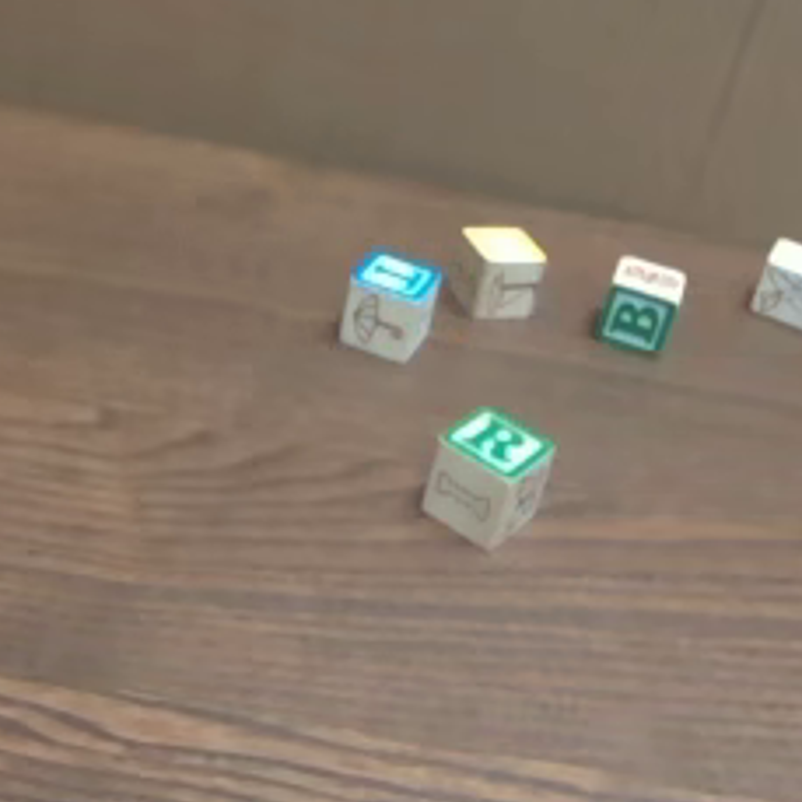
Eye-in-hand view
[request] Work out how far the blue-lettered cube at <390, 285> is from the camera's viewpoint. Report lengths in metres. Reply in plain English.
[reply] The blue-lettered cube at <390, 285> appears at a camera distance of 0.450 m.
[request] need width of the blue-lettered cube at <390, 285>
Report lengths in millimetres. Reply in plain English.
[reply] The real width of the blue-lettered cube at <390, 285> is roughly 35 mm.
